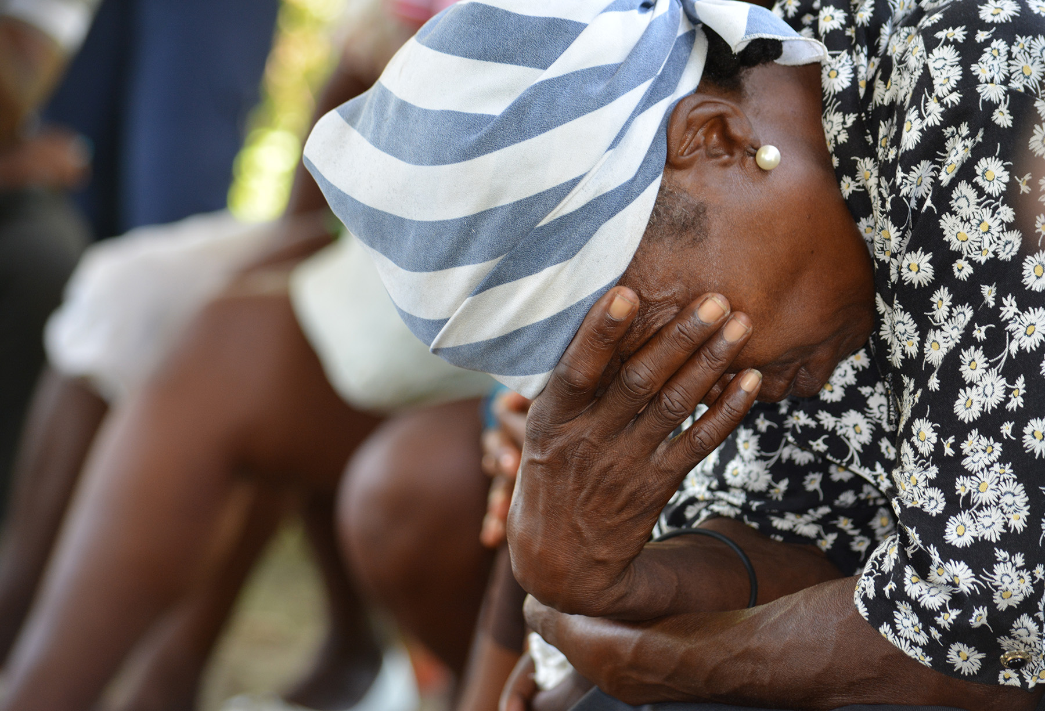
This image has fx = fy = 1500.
Q1. How far back from the lens is the black cord?
a) 87 cm b) 44 cm
A1. a) 87 cm

